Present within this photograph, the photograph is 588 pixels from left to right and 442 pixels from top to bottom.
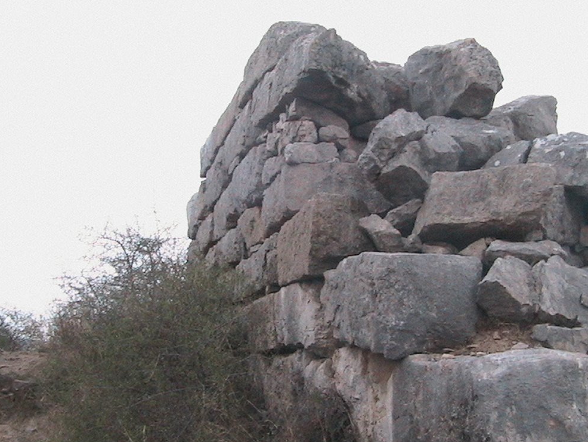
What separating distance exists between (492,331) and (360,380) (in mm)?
689

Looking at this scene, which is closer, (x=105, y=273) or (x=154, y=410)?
(x=154, y=410)

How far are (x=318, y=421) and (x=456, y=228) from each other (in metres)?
1.23

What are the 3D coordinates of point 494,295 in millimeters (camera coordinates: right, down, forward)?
(903, 335, 3088)

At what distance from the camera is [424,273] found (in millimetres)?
3138

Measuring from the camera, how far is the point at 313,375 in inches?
154

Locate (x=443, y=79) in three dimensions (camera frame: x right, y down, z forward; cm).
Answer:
(101, -95, 460)

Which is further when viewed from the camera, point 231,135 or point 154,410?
point 231,135

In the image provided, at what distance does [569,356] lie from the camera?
259 centimetres

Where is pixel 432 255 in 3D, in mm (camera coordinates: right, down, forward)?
(645, 163, 3195)

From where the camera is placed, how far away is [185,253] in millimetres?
5551

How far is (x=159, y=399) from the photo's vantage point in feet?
12.6

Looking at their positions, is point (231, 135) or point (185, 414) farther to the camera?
point (231, 135)

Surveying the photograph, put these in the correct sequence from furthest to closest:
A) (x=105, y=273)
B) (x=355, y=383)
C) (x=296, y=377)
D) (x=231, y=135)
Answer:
(x=231, y=135) → (x=105, y=273) → (x=296, y=377) → (x=355, y=383)

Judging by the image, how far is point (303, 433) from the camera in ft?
11.6

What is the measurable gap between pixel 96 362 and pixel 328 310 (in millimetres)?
1619

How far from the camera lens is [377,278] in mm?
3195

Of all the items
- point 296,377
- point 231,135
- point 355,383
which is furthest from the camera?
point 231,135

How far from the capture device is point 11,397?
5.77 meters

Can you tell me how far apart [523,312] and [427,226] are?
734 millimetres

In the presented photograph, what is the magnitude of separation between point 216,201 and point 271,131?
1.78 m

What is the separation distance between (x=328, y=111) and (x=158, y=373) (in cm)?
209

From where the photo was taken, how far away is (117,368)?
4038 mm
